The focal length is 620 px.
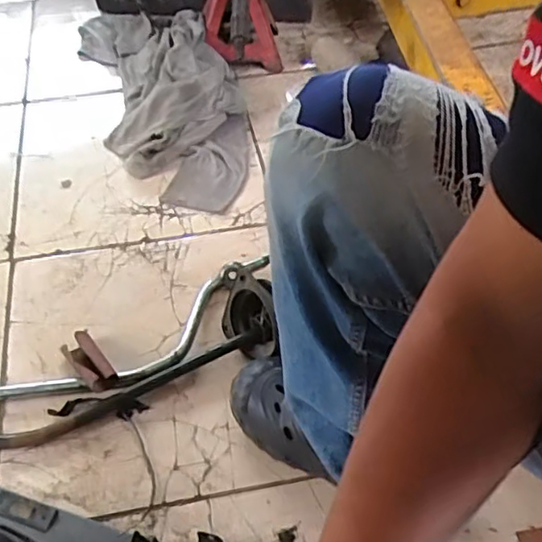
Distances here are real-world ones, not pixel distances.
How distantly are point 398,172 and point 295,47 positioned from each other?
3.098ft

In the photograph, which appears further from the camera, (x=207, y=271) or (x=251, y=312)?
(x=207, y=271)

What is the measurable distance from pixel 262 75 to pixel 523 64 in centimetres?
97.0

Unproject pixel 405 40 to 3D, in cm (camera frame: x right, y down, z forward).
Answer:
(21.0, -36.0, 97.7)

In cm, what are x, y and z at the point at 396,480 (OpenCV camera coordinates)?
(6.6, 11.0, 32.3)

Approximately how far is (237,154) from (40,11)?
0.644m

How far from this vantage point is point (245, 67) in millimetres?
1161

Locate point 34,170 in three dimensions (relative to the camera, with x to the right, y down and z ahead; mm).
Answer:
(-378, -161, 976)

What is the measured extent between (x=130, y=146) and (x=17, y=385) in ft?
1.496

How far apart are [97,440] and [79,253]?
12.08 inches

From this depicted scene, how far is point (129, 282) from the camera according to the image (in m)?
0.864

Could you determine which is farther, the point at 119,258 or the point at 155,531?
the point at 119,258

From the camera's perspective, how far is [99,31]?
1.213 metres

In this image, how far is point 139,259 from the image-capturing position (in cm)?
89.1

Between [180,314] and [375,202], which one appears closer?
[375,202]

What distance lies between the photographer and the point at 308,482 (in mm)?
686

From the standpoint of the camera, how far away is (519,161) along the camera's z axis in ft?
0.879

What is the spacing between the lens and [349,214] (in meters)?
0.386

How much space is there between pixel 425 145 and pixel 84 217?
67.5 cm

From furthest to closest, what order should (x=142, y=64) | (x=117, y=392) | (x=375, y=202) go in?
(x=142, y=64) > (x=117, y=392) > (x=375, y=202)

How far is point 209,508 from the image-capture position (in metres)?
0.670

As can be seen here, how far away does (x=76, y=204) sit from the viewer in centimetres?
94.7

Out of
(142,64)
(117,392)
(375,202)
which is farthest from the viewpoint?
(142,64)
